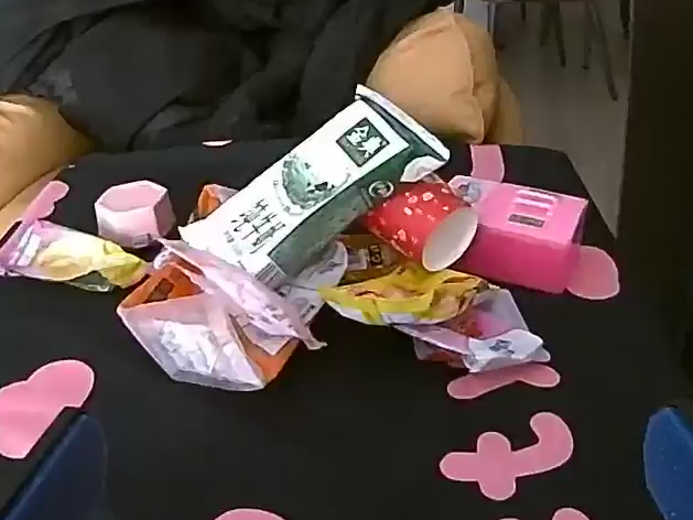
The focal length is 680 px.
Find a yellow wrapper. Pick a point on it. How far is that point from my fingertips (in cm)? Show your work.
Where the fingertips would meet: at (371, 408), depth: about 13.1 cm
Yellow wrapper: at (407, 295), depth: about 40.9 cm
Forward = object depth - fingertip depth = 40.9 - 13.1 = 27.8 cm
Right of the fingertips: about 2.1 cm
Down from the fingertips: about 0.4 cm
Total distance = sqrt(forward^2 + right^2 + down^2) = sqrt(27.8^2 + 2.1^2 + 0.4^2) = 27.9 cm
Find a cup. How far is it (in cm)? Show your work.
Position in the image: (424, 220)
Opposite edges: (392, 194), (462, 255)
Size in pixels = sqrt((462 - 392)^2 + (255 - 194)^2) = 93 px
Real size: about 6.4 cm
Depth = focal length * real size / size in pixels = 680 * 6.4 / 93 = 46.8 cm
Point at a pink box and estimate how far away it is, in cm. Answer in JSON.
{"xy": [529, 230], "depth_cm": 46.9}
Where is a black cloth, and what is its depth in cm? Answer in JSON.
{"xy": [228, 46], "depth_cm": 85.1}
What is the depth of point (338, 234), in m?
0.431
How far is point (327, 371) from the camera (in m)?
0.410
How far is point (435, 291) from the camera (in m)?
0.403
